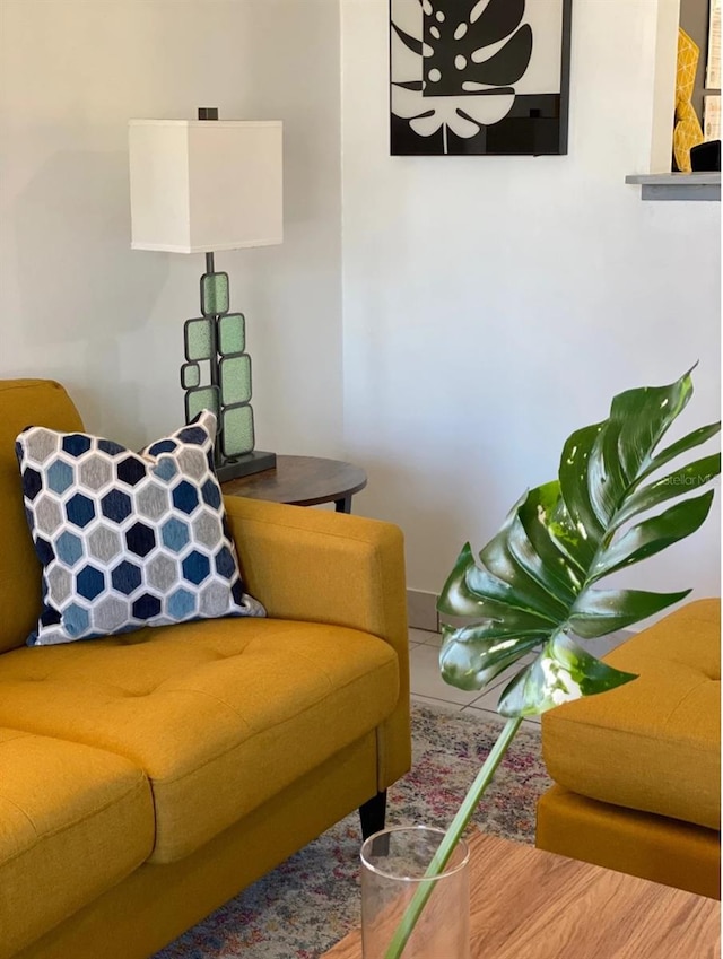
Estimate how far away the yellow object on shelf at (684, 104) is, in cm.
319.5
